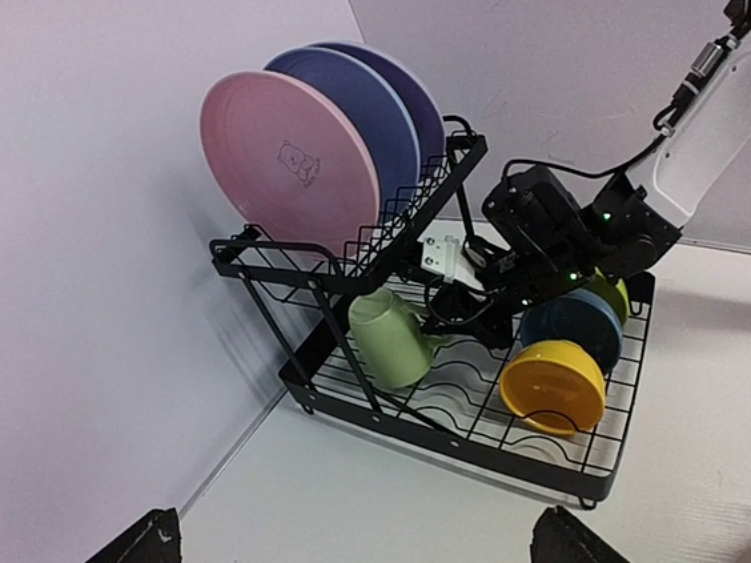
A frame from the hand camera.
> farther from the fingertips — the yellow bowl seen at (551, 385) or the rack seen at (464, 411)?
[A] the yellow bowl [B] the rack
B
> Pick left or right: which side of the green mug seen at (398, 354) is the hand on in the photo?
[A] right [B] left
B
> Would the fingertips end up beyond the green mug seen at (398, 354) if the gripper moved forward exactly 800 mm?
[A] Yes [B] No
A
